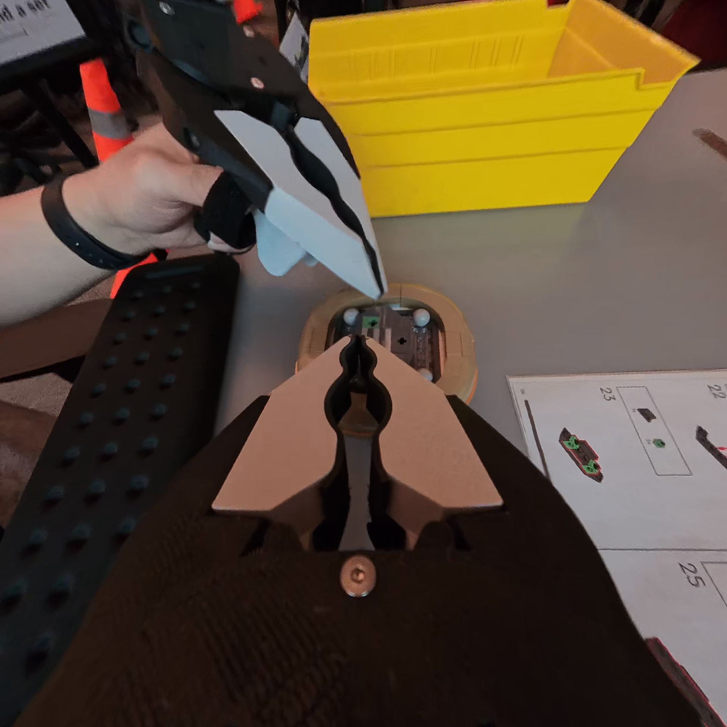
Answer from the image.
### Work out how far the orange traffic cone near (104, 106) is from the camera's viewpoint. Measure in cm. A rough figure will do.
approximately 78 cm

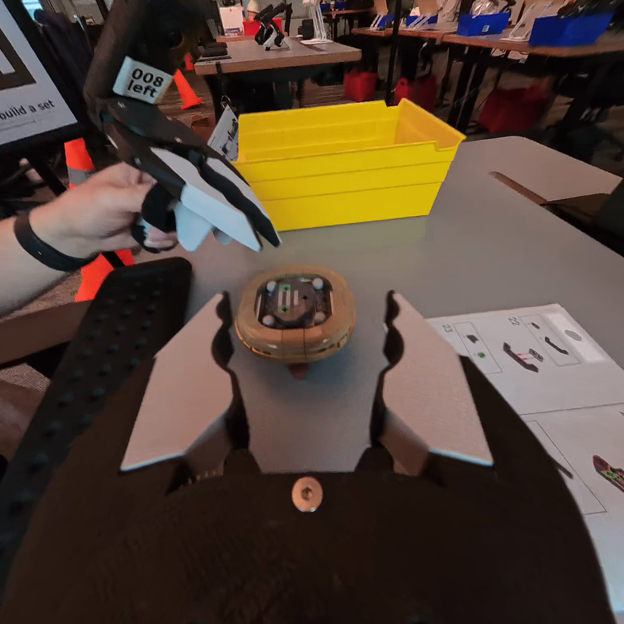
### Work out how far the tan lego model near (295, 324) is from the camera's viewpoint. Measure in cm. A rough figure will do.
approximately 20 cm

